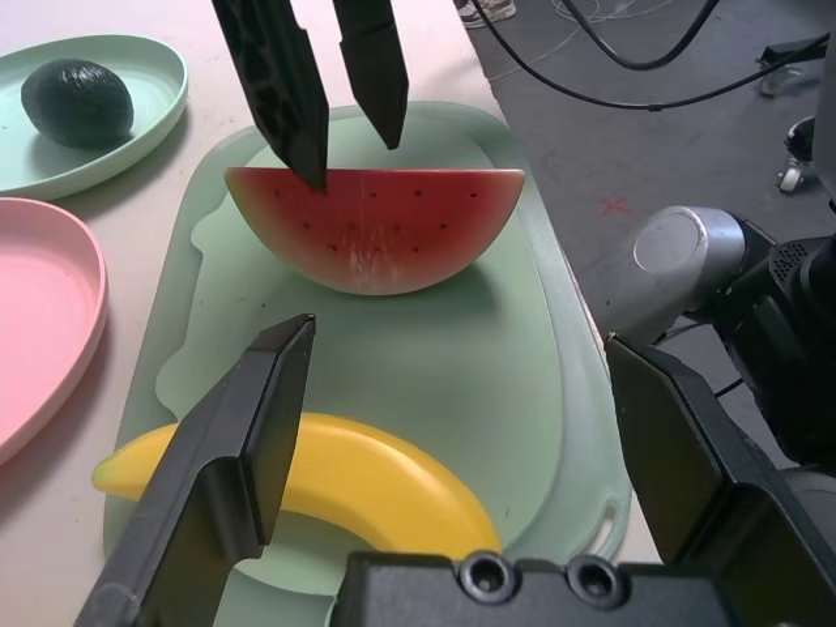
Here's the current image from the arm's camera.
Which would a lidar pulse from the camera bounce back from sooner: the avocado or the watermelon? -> the watermelon
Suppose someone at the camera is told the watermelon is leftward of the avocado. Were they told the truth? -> no
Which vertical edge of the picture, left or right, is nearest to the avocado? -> left
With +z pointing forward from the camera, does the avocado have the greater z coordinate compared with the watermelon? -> yes
